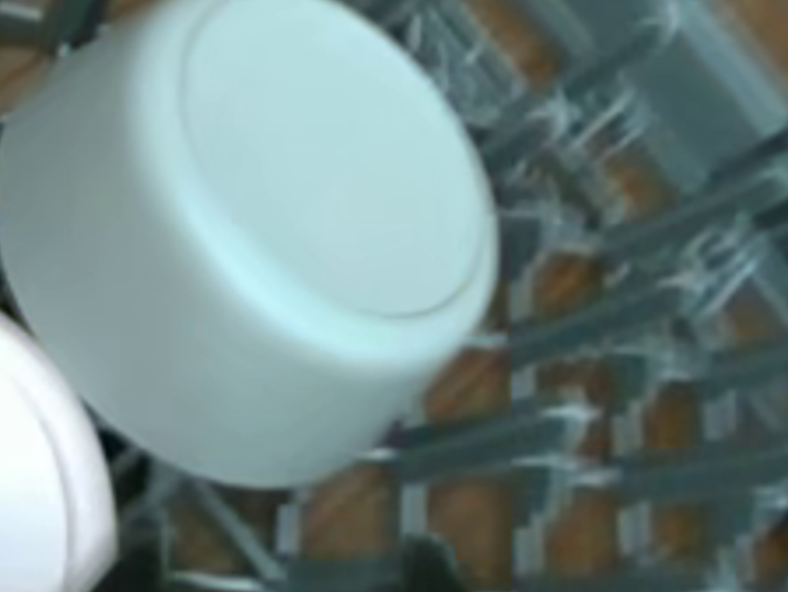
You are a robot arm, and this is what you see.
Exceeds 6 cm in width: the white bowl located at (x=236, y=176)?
Yes
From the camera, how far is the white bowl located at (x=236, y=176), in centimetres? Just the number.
21.2
